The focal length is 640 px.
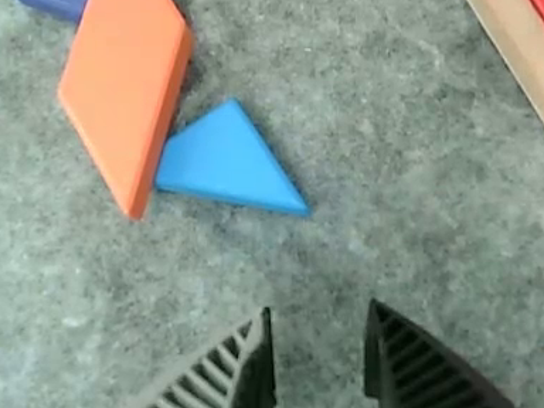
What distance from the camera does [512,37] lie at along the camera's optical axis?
6.08 inches

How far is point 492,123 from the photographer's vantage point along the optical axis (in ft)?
0.512

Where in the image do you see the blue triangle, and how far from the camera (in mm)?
(227, 159), 152 mm

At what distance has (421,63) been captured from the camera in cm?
16.4

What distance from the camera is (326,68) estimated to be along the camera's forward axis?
0.167 m

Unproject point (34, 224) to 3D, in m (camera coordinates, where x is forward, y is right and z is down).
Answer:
(0.166, -0.058, 0.005)

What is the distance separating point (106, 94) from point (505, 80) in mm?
96

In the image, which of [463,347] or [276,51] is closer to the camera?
[463,347]

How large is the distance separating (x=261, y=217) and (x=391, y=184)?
33 mm

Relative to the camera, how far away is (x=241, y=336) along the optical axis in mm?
122

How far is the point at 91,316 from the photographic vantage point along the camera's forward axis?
157 millimetres

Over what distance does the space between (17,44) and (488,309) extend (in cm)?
13.9

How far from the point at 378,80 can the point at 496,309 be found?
6.5cm

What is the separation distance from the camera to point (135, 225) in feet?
0.530

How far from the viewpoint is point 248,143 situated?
0.153 metres

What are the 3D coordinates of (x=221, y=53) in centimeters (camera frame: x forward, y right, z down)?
(17.3, -1.3, -3.9)

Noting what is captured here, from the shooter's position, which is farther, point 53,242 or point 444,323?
point 53,242

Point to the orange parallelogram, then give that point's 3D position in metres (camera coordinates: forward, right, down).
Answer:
[125,64], at (0.154, -0.033, -0.032)

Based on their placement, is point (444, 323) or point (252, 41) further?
point (252, 41)
